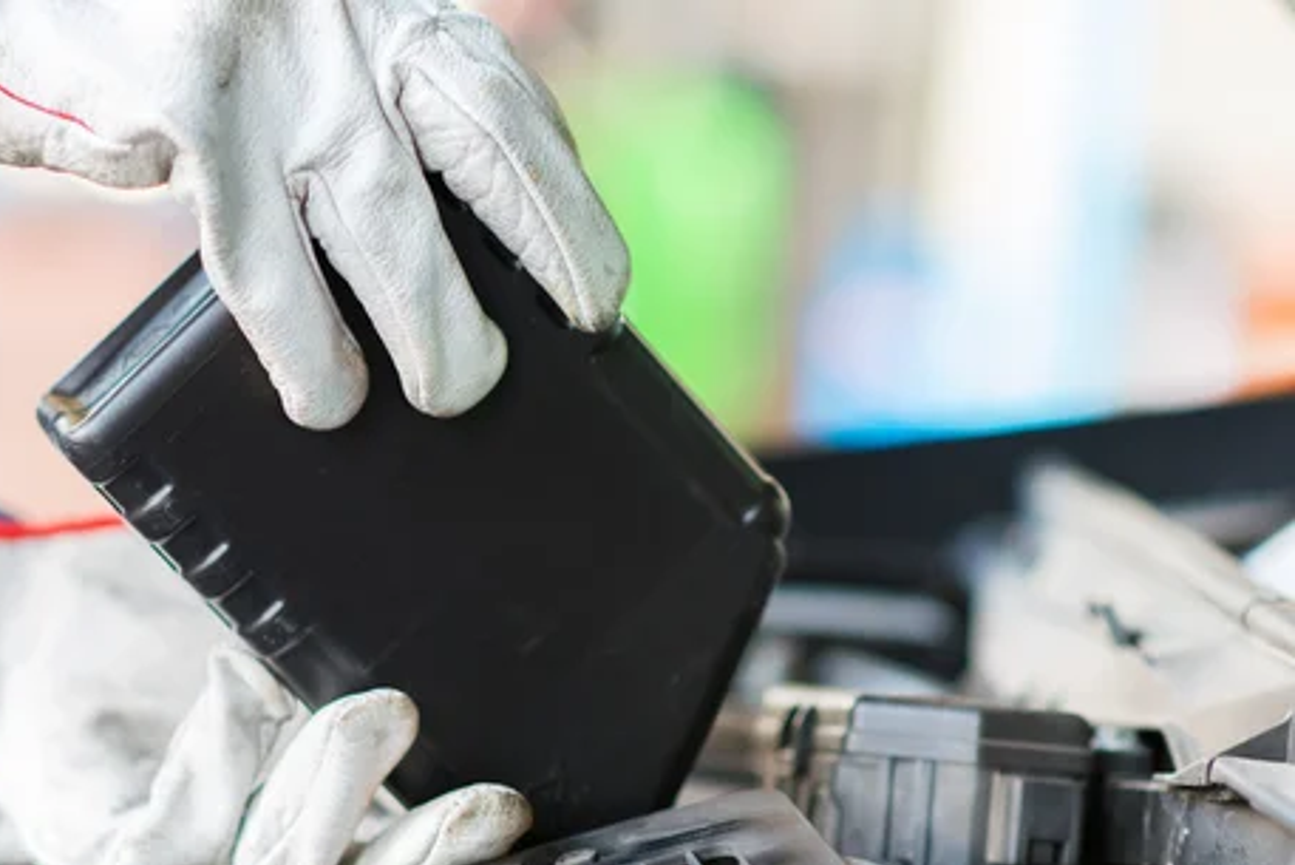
Input: Where along the depth axis is the spot at [75, 693], counting from the camera (cm)? No need to be exact. Leave out the unit.
Output: 75
Input: depth from camera for the black plastic oil container at [454, 537]
I need it in cm. No need to be exact. Leave out the unit.
Output: 66
Input: what is distance between the spot at [514, 233] and the black plastic oil container at [454, 537]
I need it in cm. No need to be exact. Leave out the unit.
Output: 8
Input: distance from the spot at [415, 109] to the spot at [293, 673] (cm)? No need to be exact. Leave out the unit.
Output: 16
Input: Estimate depth: the spot at [514, 233]. I need it in cm. No need to be exact. Leave out the unit.
Output: 64
